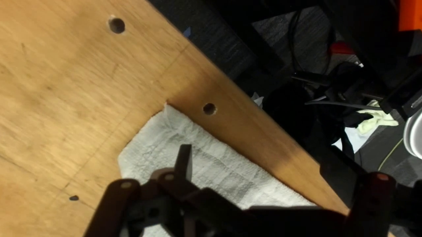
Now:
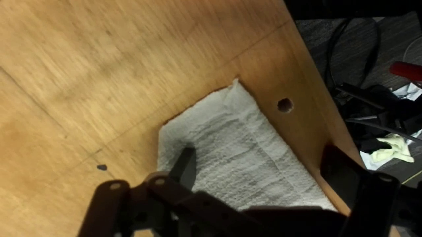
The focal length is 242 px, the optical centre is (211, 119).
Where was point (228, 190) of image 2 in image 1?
hidden
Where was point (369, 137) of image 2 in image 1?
[350, 112]
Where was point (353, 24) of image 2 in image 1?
[304, 13]
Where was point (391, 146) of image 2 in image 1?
[372, 116]
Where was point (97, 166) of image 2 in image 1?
[70, 198]
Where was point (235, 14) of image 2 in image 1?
[145, 49]
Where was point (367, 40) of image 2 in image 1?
[322, 25]
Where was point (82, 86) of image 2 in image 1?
[39, 135]
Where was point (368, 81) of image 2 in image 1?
[333, 61]
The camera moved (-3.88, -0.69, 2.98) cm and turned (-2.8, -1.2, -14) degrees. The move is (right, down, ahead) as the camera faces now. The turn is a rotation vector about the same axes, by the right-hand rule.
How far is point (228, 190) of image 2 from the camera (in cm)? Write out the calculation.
Same point in image 1: hidden, so can't triangulate
Depth by eye ≈ 16.6 cm
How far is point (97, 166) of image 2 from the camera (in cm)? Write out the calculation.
Same point in image 1: (70, 198)
Lens distortion: small
Without the rotation = (70, 198) rotated by (2.8, 1.2, 14) degrees = (65, 150)
Parallax in x = 65 − 97 = -32 px
Pixels from centre = 65 − 211 = -146 px
Depth = (focal length × move right − pixels from centre × move ahead) ÷ parallax = (242 × (-3.88) − (-146) × 2.98) ÷ (-32) = (-938.96 − (-435.08)) ÷ (-32) = -503.88 ÷ (-32) = 15.7 cm
